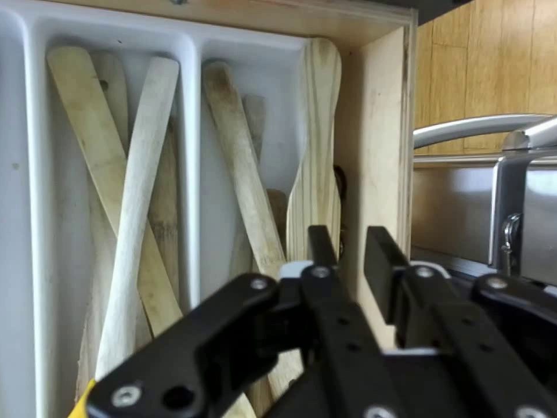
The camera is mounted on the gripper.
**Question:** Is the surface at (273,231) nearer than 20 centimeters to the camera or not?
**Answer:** No.

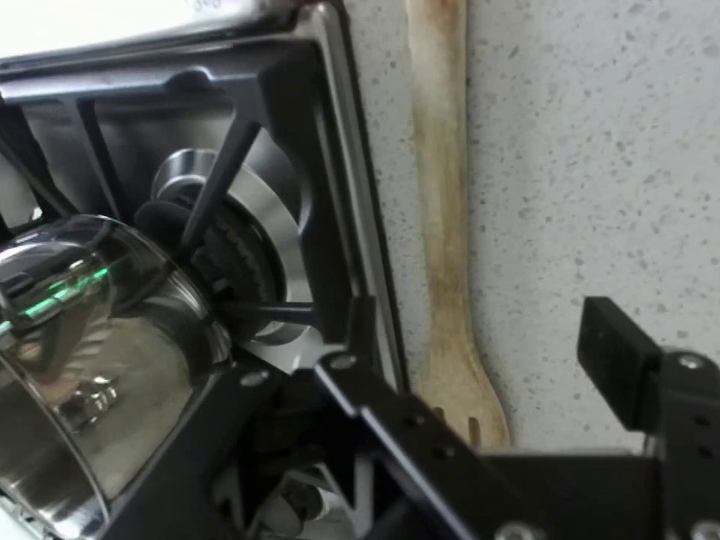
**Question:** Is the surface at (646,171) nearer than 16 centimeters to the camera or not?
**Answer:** No.

